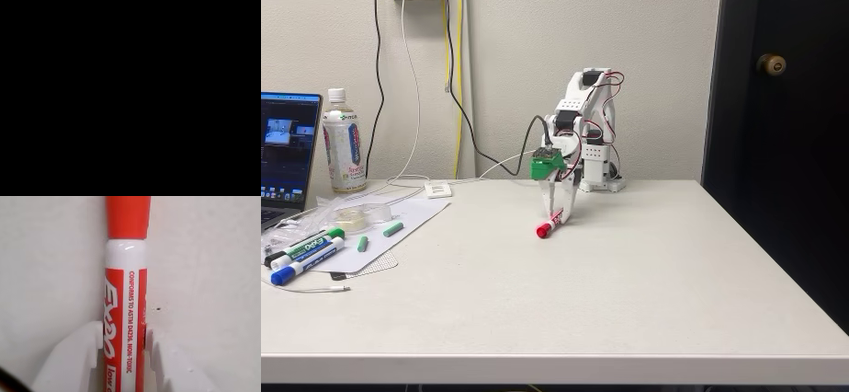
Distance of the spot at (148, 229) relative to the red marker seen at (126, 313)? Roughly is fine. 4 centimetres
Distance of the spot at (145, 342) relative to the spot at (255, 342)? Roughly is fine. 6 centimetres
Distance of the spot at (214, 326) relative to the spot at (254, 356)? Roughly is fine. 3 centimetres
